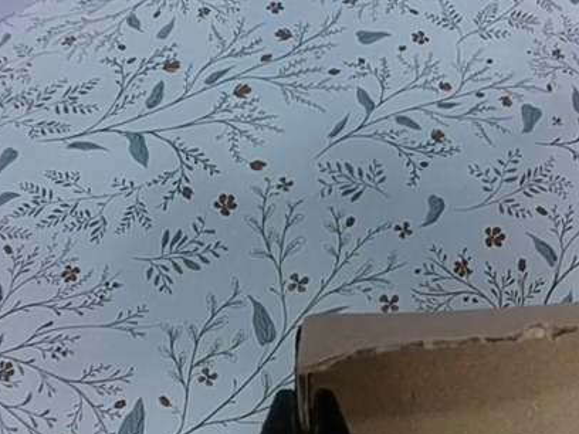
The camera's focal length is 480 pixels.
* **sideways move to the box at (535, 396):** Right: 65 millimetres
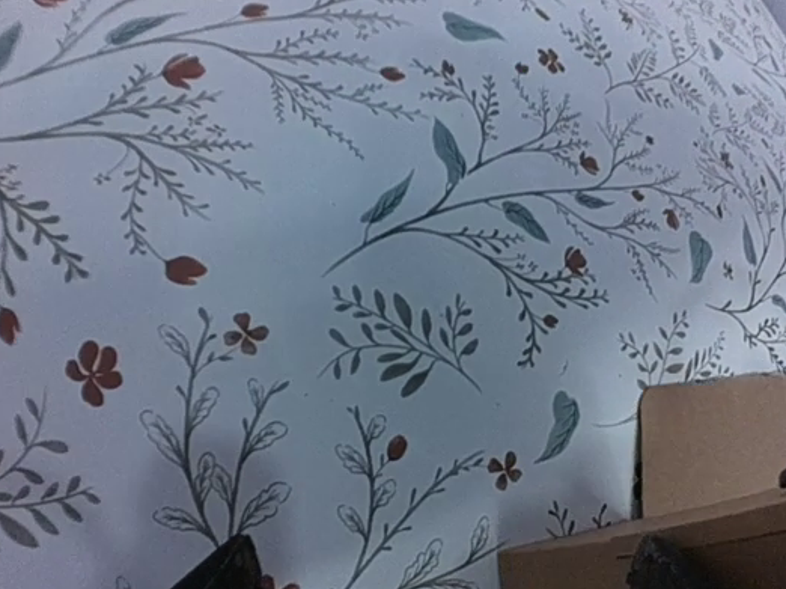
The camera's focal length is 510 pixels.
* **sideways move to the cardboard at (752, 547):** Right: 54 millimetres
